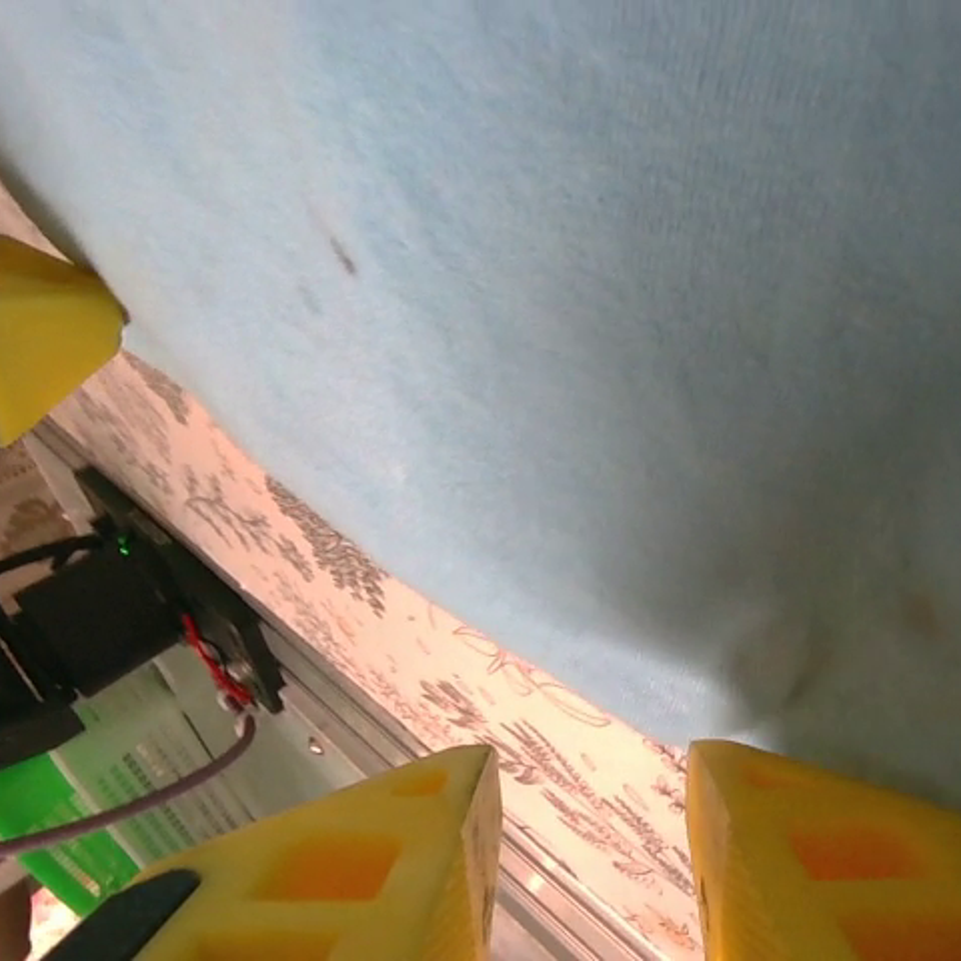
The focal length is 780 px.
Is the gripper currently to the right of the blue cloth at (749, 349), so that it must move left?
nope
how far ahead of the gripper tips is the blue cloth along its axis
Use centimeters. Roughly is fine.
The blue cloth: 1 centimetre.
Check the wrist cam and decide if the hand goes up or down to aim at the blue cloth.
Camera frame says up.
